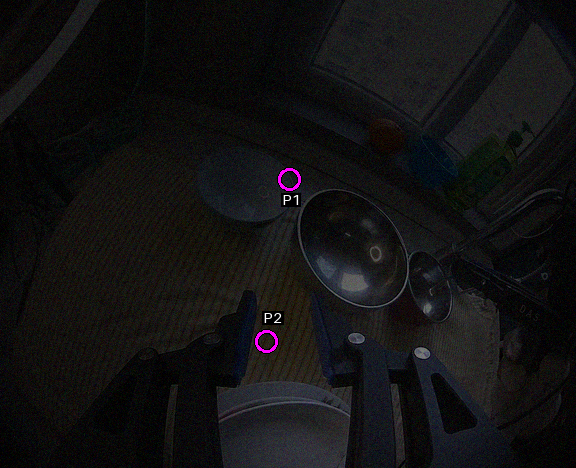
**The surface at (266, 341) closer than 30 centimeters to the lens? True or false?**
true

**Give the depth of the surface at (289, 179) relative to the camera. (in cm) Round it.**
26

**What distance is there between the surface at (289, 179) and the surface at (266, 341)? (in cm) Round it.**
18

